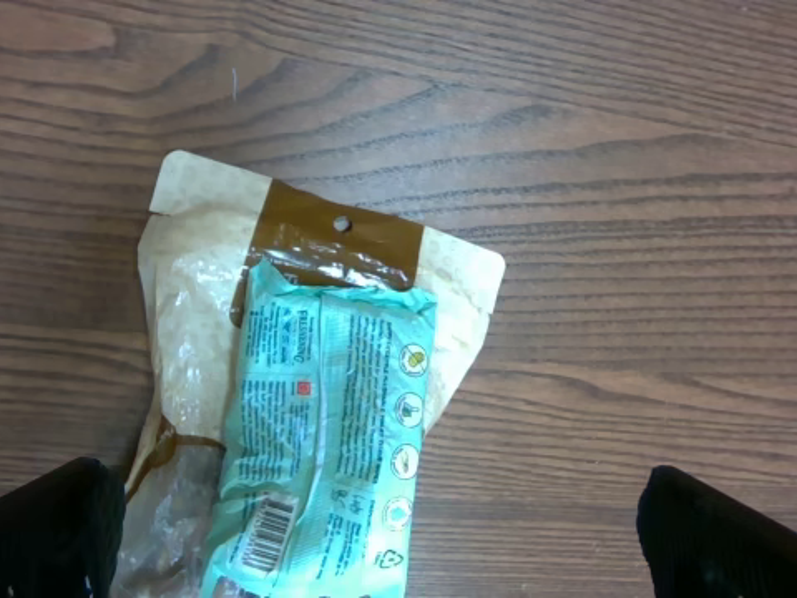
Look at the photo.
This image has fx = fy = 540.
Question: What move in the gripper's own frame would carry the fingertips to the barcode at (269, 525) (cm)?
Answer: 3.7 cm to the left; 8.9 cm down; 7.0 cm forward.

Question: If I want the jaws centered on the teal packet at (311, 529) vertically in the wrist view, how far up or down do I go (cm)?
Answer: 9.2 cm down.

Question: Is the teal packet at (311, 529) beyond where the jaws end up after a 20 cm advance along their pointing direction?
Answer: No.

